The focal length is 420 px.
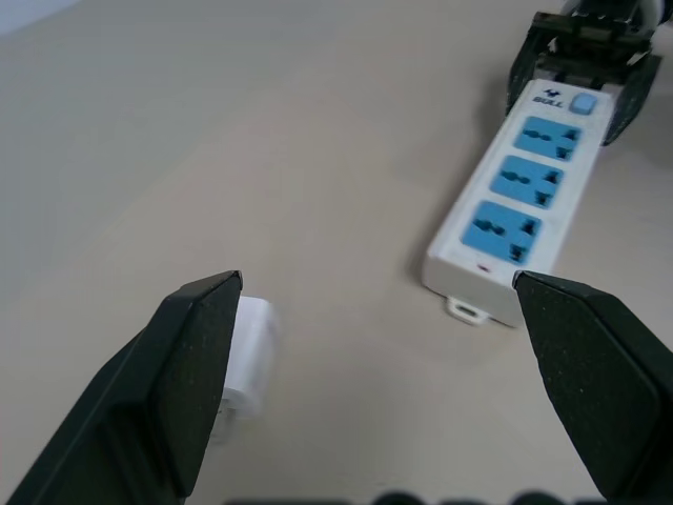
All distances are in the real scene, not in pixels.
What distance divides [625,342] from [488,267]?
13.4 cm

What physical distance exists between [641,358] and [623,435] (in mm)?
13

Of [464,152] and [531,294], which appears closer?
[531,294]

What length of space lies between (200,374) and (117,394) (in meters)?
0.02

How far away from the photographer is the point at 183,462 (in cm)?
6.7

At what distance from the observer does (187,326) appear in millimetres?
70

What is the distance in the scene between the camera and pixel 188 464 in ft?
0.23

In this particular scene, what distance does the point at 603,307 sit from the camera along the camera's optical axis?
0.07 metres

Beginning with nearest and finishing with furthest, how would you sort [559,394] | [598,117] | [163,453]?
1. [163,453]
2. [559,394]
3. [598,117]

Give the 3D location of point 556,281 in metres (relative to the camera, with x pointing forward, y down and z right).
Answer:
(0.090, 0.006, 0.048)

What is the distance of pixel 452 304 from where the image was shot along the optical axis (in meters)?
0.22

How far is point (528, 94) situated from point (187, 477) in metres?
0.29

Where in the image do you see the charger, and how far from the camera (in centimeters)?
[249,358], 18.8 centimeters

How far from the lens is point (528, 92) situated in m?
0.28

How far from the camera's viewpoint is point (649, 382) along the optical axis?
0.197 feet

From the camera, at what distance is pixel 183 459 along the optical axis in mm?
67

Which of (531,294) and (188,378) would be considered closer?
(188,378)

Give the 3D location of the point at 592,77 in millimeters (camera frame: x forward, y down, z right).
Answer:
(287, -125, 179)
